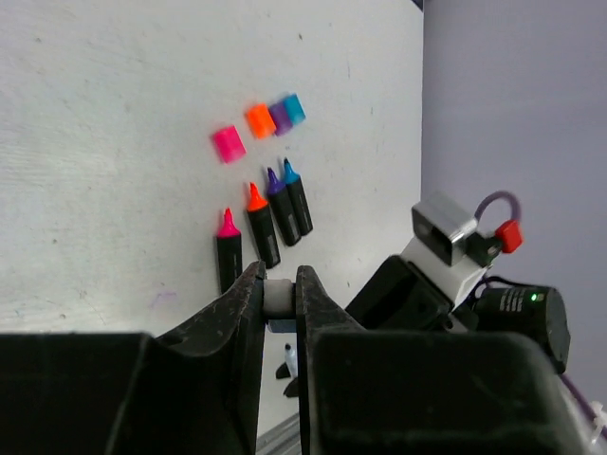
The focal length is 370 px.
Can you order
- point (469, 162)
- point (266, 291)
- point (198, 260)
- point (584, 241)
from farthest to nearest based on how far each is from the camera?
1. point (469, 162)
2. point (584, 241)
3. point (198, 260)
4. point (266, 291)

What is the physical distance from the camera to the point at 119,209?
0.977 feet

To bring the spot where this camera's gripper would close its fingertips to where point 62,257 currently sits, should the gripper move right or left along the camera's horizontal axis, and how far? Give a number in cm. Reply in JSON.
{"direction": "left", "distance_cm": 16.5}

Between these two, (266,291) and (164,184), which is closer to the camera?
(266,291)

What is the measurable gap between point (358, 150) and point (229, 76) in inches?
10.08

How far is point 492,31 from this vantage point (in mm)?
698

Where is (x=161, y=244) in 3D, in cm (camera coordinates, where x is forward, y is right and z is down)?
(32.8, -11.9, 1.2)

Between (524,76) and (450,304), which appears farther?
(524,76)

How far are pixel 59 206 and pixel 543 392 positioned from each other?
11.97 inches

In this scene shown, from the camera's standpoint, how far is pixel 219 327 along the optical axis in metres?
0.084

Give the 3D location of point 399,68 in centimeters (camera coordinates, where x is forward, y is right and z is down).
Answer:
(66.9, 18.7, -29.3)

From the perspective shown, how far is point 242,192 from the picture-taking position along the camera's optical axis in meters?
0.397

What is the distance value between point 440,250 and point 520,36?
0.624m

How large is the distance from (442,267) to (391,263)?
0.037m

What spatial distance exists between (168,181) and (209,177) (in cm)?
4.5

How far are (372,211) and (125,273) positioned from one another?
41.3 cm

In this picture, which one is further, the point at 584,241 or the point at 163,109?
the point at 584,241

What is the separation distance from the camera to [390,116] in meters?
0.647

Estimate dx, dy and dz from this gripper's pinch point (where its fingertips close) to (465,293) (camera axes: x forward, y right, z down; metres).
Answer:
(0.122, 0.129, 0.029)

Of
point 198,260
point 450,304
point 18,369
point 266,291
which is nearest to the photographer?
point 18,369

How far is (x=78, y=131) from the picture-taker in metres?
0.272

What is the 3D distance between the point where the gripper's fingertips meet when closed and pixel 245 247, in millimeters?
260

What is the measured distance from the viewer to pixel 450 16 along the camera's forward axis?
744mm

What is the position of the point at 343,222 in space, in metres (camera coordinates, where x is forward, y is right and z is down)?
(0.551, 0.070, -0.013)

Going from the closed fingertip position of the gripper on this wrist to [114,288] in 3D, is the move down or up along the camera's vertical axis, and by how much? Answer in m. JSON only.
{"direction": "down", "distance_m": 0.030}

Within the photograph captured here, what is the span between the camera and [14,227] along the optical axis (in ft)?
0.805

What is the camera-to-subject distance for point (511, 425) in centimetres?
3.0
